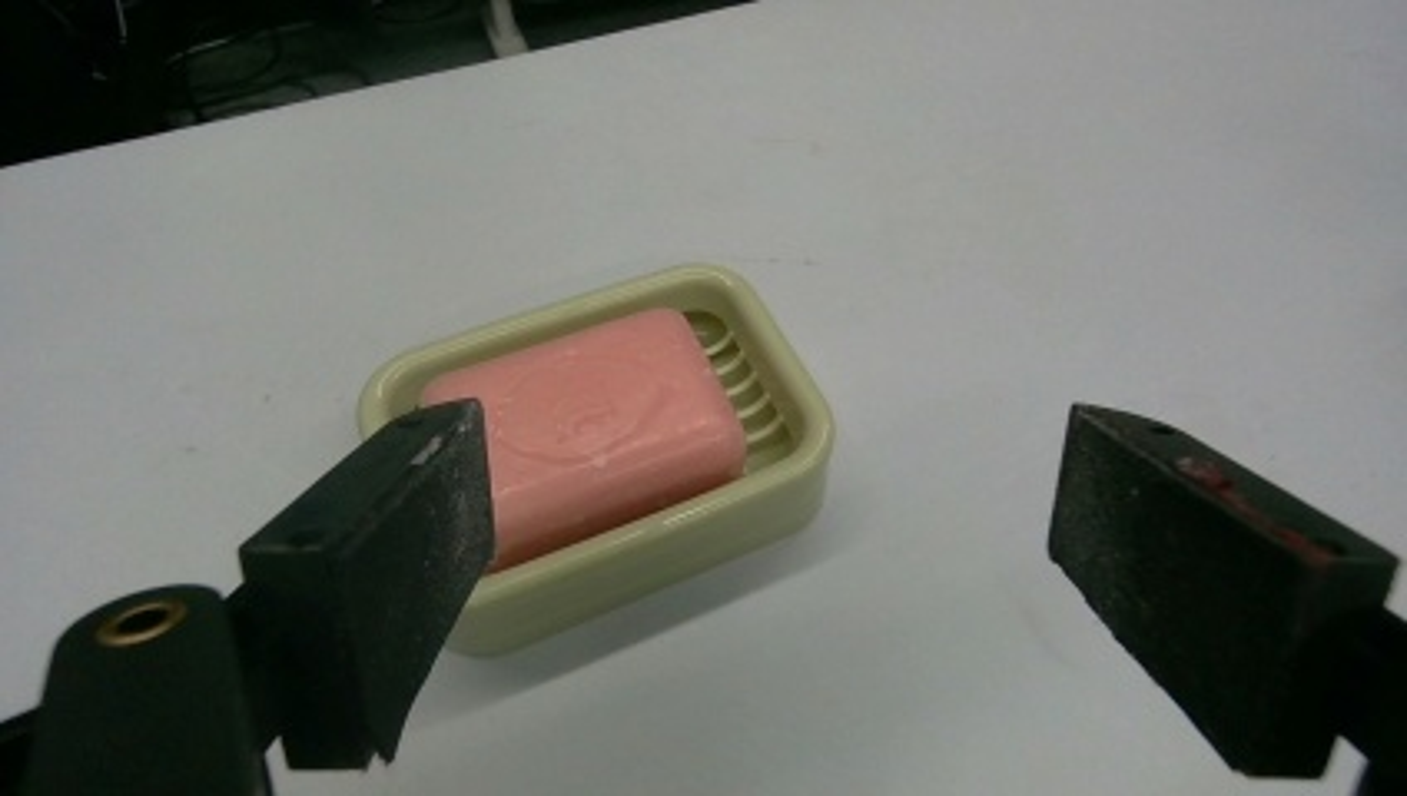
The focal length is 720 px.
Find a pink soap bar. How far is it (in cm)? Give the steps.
Pixel: (612, 422)
Edges: (553, 339), (623, 522)
Size in the image = √((623 − 553)² + (522 − 339)²) = 196 px
True size ≈ 5.3 cm
Distance from the camera = focal length × true size / size in the image = 720 × 5.3 / 196 = 19.5 cm
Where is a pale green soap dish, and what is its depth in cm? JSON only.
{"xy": [545, 595], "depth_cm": 17.7}
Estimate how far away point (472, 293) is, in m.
0.264
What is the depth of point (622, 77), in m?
0.341
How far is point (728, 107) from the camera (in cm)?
33.0
